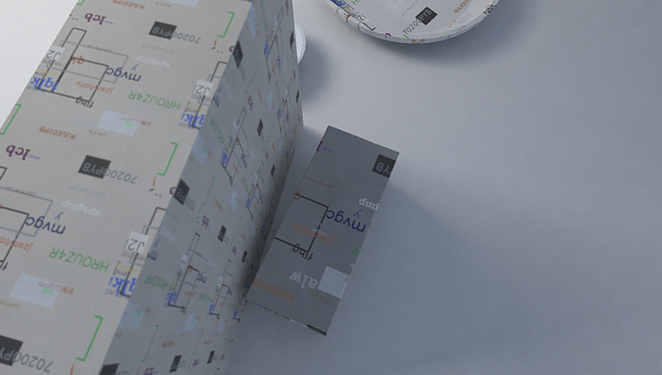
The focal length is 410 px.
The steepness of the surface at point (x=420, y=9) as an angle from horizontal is 0 degrees.
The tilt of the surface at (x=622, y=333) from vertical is 90 degrees.
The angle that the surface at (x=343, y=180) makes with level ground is 0 degrees.
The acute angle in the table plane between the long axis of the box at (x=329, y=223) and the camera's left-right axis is 67 degrees.
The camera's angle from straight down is 20 degrees.
